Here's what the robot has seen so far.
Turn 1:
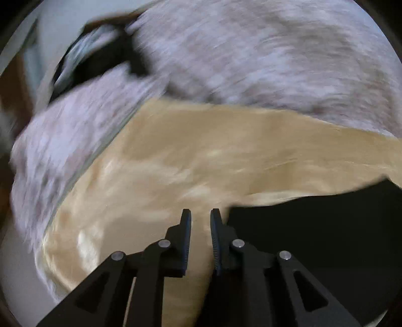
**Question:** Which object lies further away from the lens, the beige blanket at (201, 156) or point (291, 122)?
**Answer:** Point (291, 122).

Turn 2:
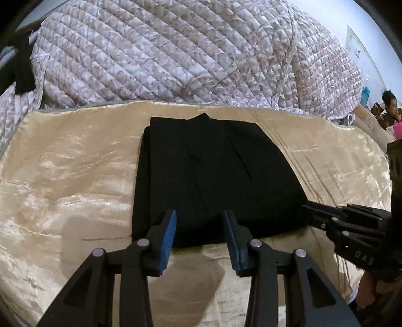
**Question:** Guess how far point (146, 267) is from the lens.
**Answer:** 62 mm.

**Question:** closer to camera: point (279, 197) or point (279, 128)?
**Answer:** Point (279, 197).

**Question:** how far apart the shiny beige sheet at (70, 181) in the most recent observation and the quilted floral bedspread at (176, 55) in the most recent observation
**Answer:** 368 mm.

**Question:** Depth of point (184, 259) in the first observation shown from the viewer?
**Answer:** 72 mm.

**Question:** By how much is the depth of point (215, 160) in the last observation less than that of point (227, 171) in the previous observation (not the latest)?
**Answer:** 33 mm.

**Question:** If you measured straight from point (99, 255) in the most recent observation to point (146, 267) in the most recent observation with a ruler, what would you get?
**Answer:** 27 mm.

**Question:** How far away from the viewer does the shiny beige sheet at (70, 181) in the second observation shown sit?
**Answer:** 175 mm.

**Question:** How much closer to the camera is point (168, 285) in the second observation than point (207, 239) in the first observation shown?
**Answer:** 33 mm.

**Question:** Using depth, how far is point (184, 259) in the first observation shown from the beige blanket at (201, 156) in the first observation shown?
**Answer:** 186 mm.

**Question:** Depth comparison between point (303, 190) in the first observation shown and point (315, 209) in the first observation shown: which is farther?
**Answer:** Point (303, 190) in the first observation shown.

